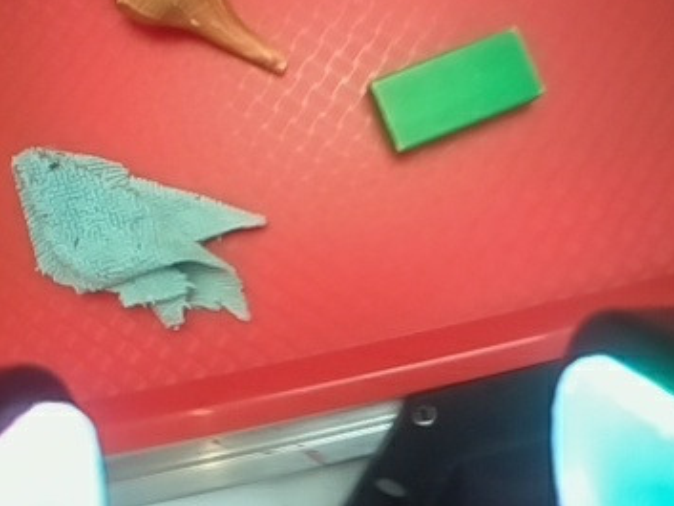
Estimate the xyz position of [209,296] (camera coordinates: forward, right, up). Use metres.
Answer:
(0.240, -0.048, -0.017)

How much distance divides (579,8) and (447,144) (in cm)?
8.1

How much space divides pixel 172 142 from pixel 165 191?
0.069ft

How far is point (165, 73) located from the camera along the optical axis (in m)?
0.245

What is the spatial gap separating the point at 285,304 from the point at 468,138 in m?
0.097

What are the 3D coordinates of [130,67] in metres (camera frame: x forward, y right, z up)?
(0.245, -0.083, 0.074)

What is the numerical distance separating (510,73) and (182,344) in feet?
0.534

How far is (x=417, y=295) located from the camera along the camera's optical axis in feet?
0.807

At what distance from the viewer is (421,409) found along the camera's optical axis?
231 millimetres

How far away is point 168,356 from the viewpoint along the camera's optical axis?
244 millimetres

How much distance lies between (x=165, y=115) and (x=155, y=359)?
3.73 inches

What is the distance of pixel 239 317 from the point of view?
24.3 centimetres

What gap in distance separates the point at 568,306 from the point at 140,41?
0.198 meters

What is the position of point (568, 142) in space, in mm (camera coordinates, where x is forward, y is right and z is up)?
(249, 93, 44)

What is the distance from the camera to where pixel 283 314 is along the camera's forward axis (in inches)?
9.63

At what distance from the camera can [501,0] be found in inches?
9.79

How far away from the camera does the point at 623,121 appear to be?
250 mm

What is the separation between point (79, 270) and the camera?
230 millimetres
